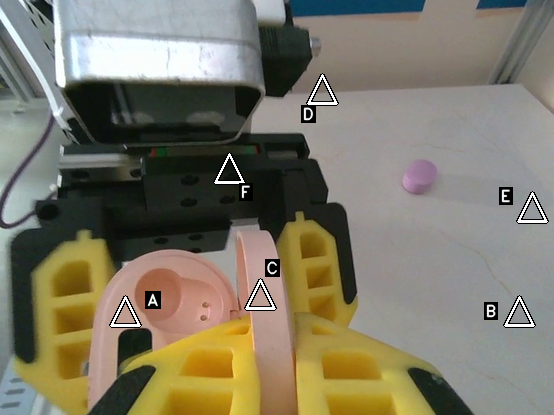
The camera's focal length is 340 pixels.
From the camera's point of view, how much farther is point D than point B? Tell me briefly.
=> Roughly 36 centimeters farther from the camera.
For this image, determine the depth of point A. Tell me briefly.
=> Around 10 centimeters.
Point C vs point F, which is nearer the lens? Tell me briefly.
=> Point C, I think.
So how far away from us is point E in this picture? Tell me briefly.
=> Around 49 centimeters.
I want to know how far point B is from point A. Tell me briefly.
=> Close to 45 centimeters.
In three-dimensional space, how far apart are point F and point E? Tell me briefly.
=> It's about 54 centimeters.
